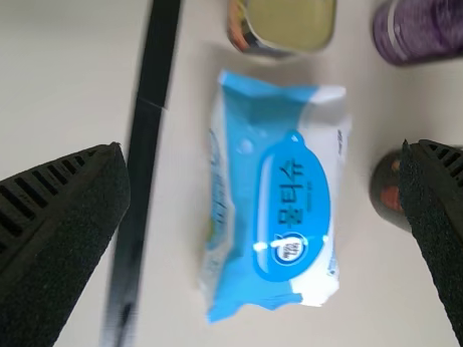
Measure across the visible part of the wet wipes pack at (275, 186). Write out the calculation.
True size ~ 13.4 cm
Endpoints: (266, 308), (283, 86)
Apparent size = sqrt((283 - 266)**2 + (308 - 86)**2) = 223 px
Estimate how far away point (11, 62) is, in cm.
21.1
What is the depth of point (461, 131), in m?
0.353
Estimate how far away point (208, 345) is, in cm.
26.0
